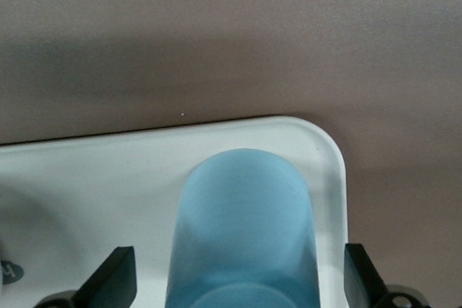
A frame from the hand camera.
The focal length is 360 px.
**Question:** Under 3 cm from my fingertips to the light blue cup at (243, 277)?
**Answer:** No

